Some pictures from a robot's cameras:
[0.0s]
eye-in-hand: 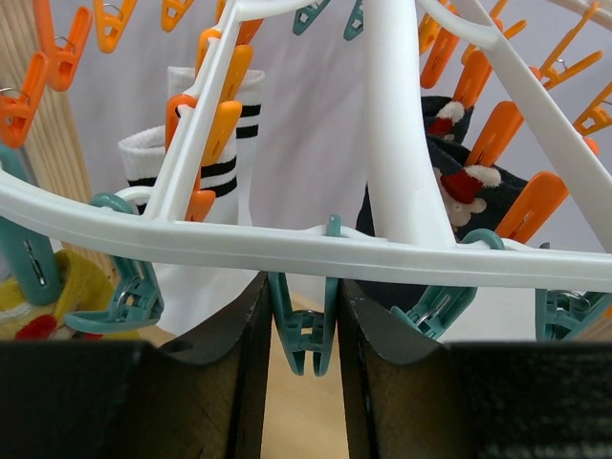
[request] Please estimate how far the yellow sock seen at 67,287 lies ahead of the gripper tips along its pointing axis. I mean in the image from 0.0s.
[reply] Estimated 0.8 cm.
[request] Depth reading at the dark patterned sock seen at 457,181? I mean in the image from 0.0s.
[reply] I'd say 24.4 cm.
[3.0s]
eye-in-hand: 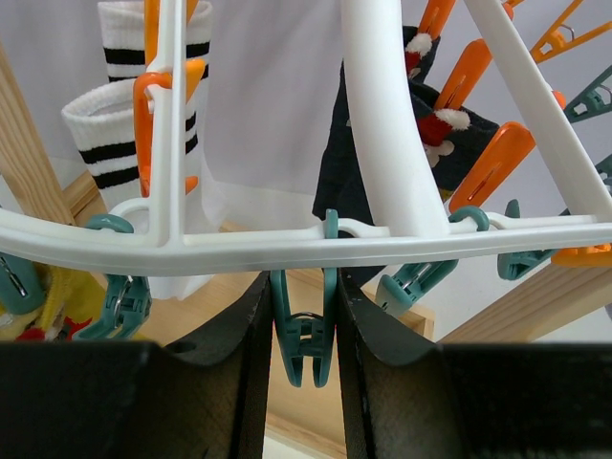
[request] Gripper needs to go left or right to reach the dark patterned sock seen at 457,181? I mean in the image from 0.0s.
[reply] Right, as far as I can tell.
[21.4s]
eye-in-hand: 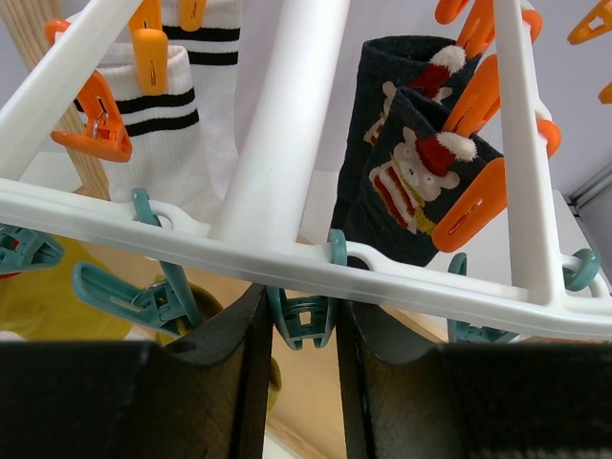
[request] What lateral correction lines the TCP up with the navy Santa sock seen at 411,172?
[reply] My estimate is 6.8 cm to the right.
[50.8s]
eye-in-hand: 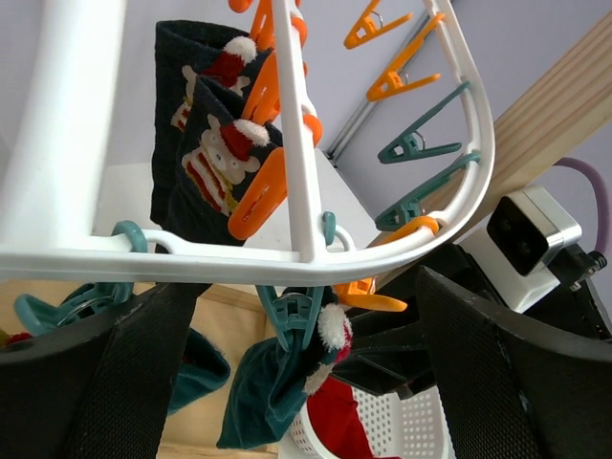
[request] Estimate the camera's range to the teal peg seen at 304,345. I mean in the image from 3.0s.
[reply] That's 13.3 cm.
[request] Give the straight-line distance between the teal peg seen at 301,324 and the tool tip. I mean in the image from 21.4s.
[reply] 2.7 cm from the fingertips.
